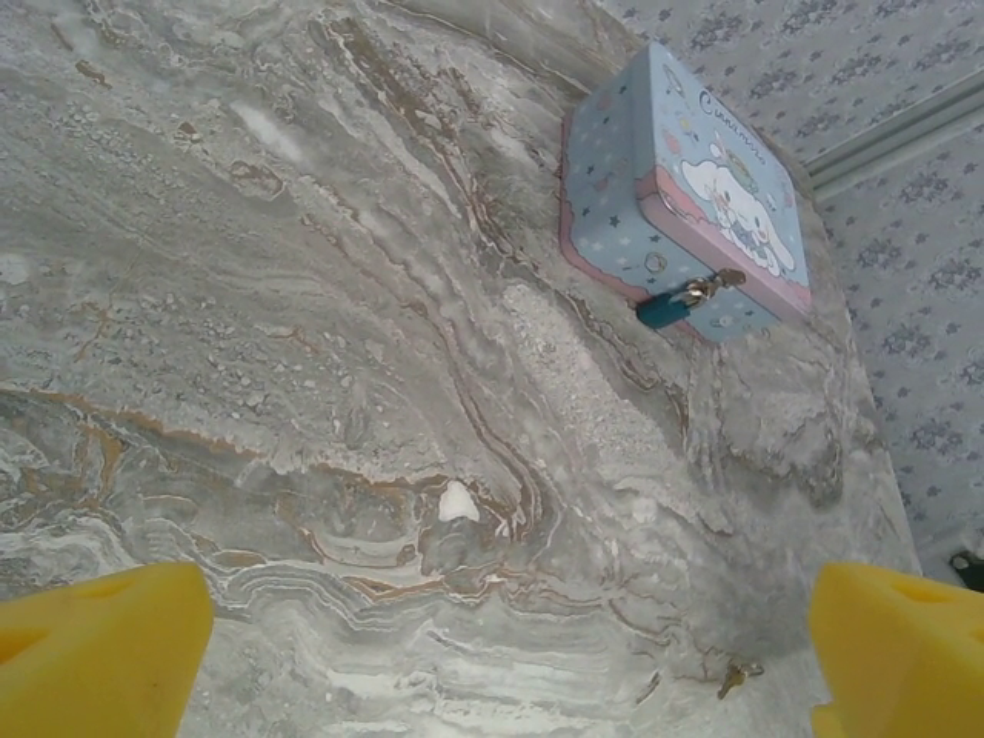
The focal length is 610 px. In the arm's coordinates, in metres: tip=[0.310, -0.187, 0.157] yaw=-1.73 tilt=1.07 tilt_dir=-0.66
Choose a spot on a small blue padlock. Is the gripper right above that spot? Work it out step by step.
Small blue padlock: at (664, 309)
Spot straight below the gripper: (216, 622)
Gap right in the picture ≈ 0.236 m
Gap up in the picture ≈ 0.193 m
Picture right, in the arm's axes = (cos(yaw), sin(yaw)) = (cos(-1.73), sin(-1.73)) = (-0.159, -0.987)
Picture up, in the arm's axes = (-sin(yaw), cos(yaw)) = (0.987, -0.159)
Move = gap right × picture right + gap up × picture up = 0.236 × (-0.159, -0.987) + 0.193 × (0.987, -0.159) = (0.153, -0.264) m
Goal = tip + move = (0.310, -0.187) + (0.153, -0.264) = (0.463, -0.451) m
Distance to move = √(0.153² + (-0.264)²) = 0.305 m
Lined up (within 0.02 m)? 0.305 ≥ 0.02, so no
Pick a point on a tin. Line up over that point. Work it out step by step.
Tin: at (677, 169)
Spot straight below the gripper: (216, 622)
Gap right in the picture ≈ 0.175 m
Gap up in the picture ≈ 0.234 m
Picture right, in the arm's axes = (cos(yaw), sin(yaw)) = (cos(-1.73), sin(-1.73)) = (-0.159, -0.987)
Picture up, in the arm's axes = (-sin(yaw), cos(yaw)) = (0.987, -0.159)
Move = gap right × picture right + gap up × picture up = 0.175 × (-0.159, -0.987) + 0.234 × (0.987, -0.159) = (0.203, -0.210) m
Goal = tip + move = (0.310, -0.187) + (0.203, -0.210) = (0.513, -0.397) m
Distance to move = √(0.203² + (-0.210)²) = 0.292 m
Lined up already (within 0.02 m)? 0.292 ≥ 0.02, so no
